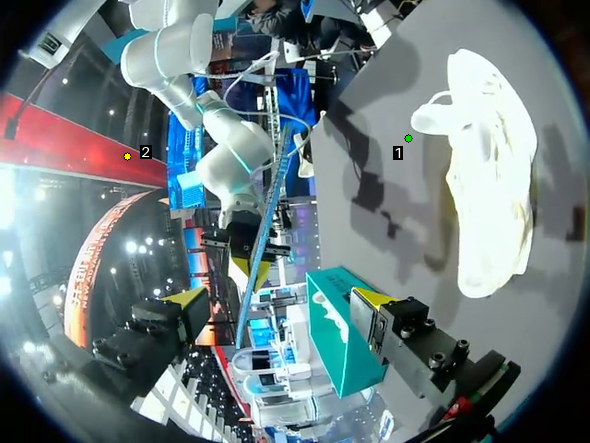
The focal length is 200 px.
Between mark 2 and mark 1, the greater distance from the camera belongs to mark 2.
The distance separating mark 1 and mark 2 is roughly 5.1 metres.
